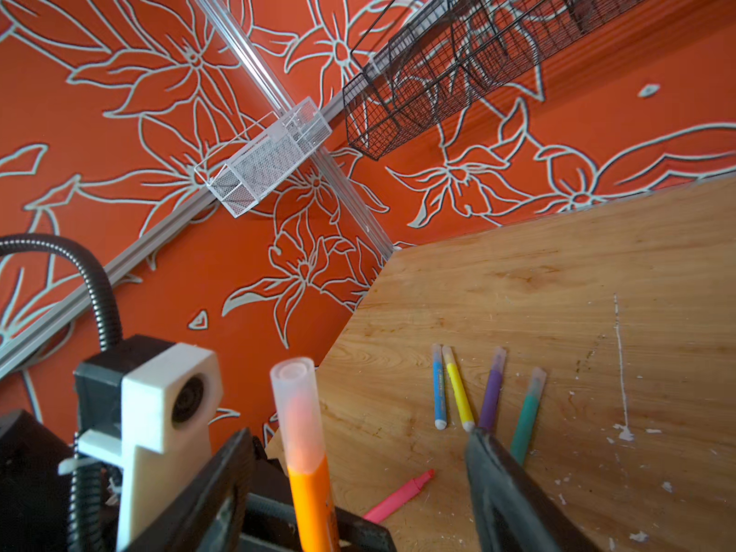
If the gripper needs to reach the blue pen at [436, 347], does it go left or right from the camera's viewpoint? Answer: Right
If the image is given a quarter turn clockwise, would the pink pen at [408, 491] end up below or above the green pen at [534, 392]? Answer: Above
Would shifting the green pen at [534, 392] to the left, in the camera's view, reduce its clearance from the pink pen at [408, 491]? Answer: Yes
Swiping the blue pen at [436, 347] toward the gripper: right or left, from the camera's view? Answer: Left
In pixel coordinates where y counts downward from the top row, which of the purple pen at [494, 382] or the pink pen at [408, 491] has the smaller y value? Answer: The purple pen
